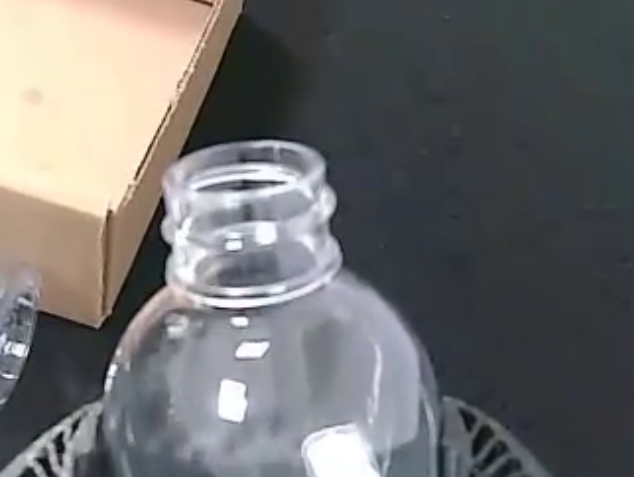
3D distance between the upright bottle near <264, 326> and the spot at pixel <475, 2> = 274 mm
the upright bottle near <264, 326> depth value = 107 mm
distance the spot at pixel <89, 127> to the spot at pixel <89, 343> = 79 mm
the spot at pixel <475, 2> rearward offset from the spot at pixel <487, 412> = 104 mm
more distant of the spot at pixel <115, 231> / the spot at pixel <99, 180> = the spot at pixel <99, 180>
